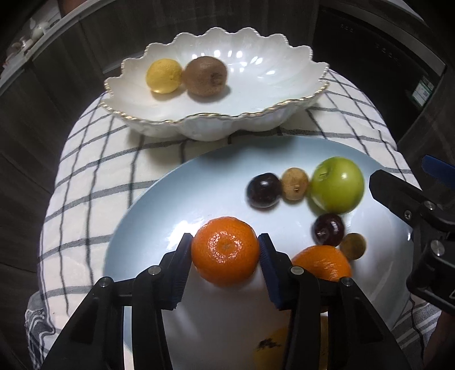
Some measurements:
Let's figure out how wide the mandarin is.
About 1.7 inches.
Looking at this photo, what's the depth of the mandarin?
About 3.8 inches.
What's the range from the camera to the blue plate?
About 5.3 inches.
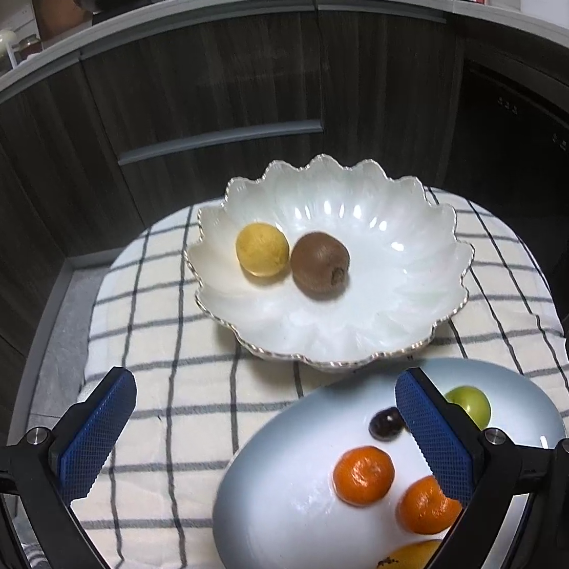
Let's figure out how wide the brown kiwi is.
About 2.3 inches.
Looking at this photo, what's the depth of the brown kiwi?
About 11.8 inches.
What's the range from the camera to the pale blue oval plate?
About 7.6 inches.
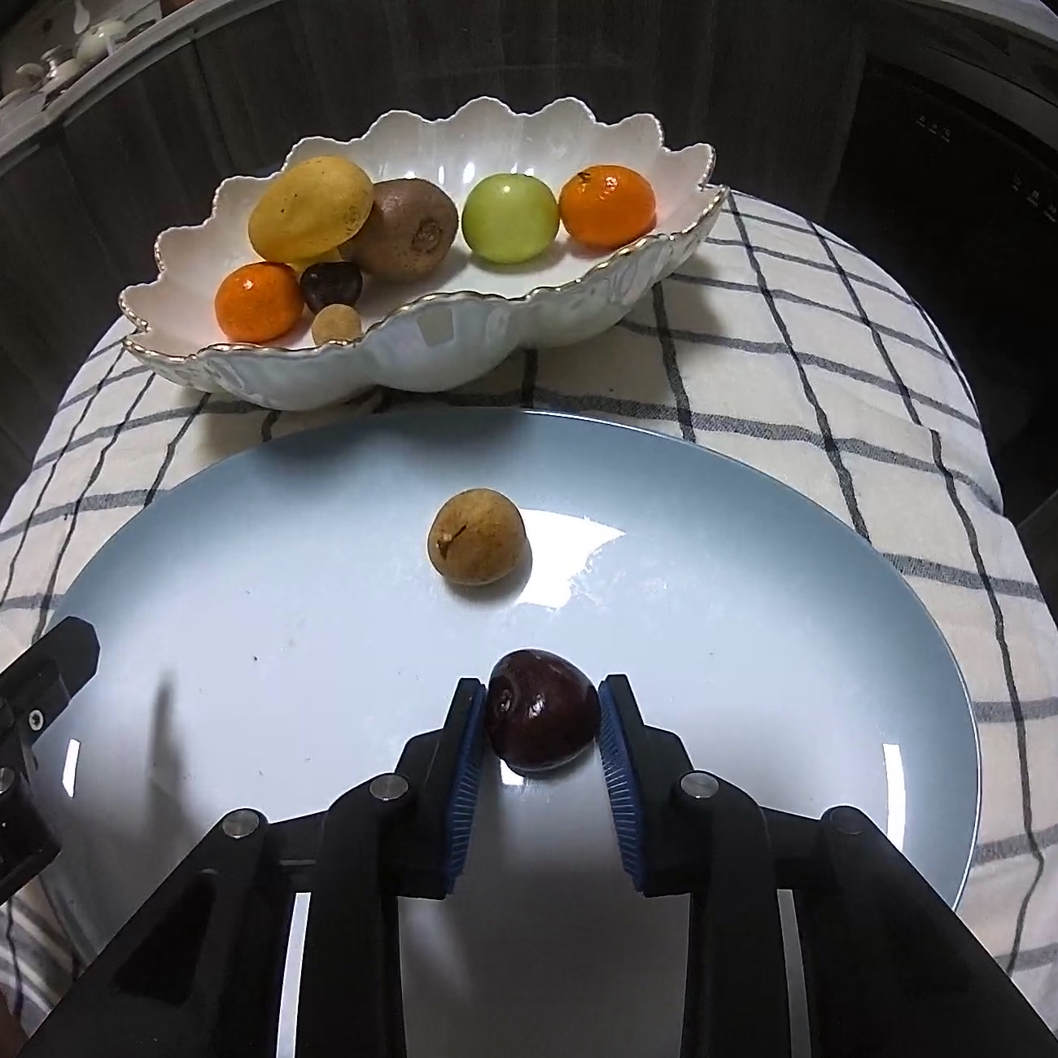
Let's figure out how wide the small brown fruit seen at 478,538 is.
About 1.1 inches.
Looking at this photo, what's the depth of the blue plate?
About 5.5 inches.
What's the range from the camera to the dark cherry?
About 4.3 inches.
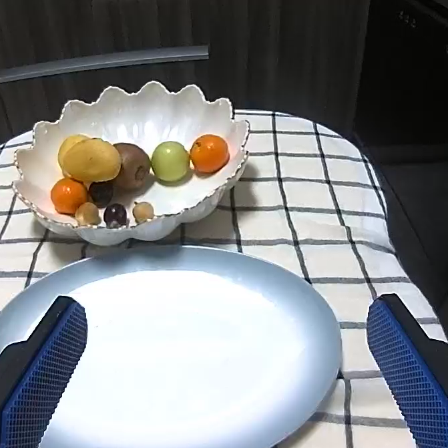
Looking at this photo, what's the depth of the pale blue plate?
About 13.1 inches.
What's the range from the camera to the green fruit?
About 19.3 inches.
